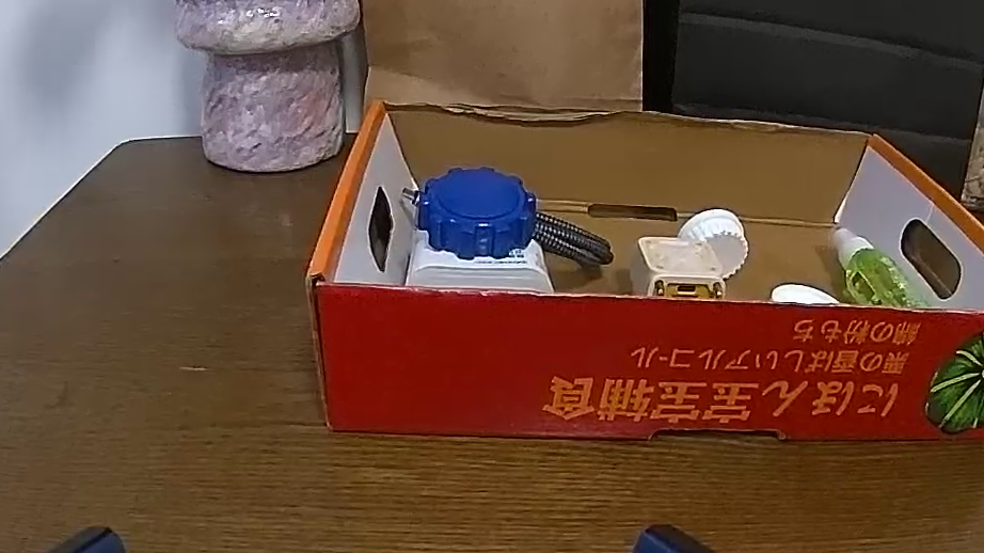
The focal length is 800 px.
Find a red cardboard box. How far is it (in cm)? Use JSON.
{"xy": [589, 359], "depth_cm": 29.0}
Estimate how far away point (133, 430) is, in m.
0.33
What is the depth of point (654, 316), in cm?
27.5
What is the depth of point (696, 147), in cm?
46.6
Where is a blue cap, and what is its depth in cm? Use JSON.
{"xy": [471, 214], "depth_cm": 34.8}
